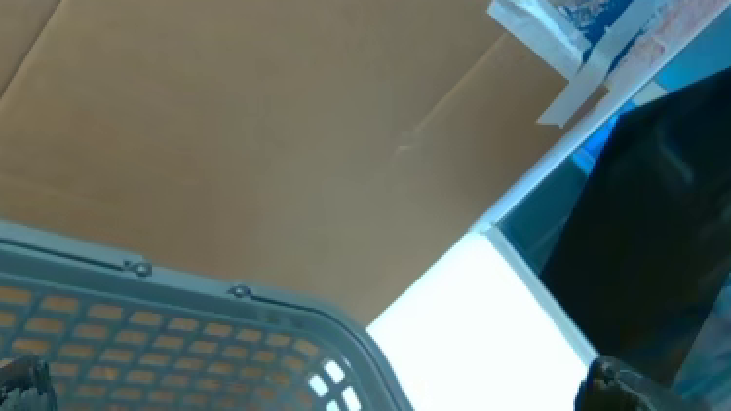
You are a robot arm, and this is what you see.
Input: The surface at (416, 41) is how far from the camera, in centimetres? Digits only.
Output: 59.4
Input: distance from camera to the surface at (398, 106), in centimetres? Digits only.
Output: 64.4
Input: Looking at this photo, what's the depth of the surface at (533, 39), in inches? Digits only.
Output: 26.1
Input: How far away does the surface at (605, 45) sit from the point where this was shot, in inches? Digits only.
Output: 28.8
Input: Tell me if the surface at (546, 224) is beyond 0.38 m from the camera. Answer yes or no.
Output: yes
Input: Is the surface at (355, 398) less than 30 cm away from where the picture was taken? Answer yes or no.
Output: no
